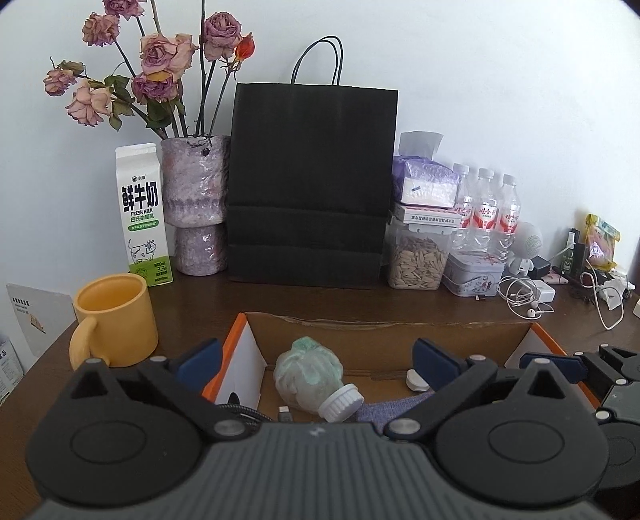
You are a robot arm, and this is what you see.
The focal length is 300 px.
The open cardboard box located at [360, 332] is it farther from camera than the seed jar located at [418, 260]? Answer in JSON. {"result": false}
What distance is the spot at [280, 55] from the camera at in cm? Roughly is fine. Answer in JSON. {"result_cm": 45}
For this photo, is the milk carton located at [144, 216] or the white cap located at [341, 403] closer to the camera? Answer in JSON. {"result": "white cap"}
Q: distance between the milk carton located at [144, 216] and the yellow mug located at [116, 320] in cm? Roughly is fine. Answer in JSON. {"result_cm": 21}
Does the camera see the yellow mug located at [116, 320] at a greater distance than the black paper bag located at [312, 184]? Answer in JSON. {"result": false}
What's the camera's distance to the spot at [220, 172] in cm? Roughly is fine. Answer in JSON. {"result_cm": 45}
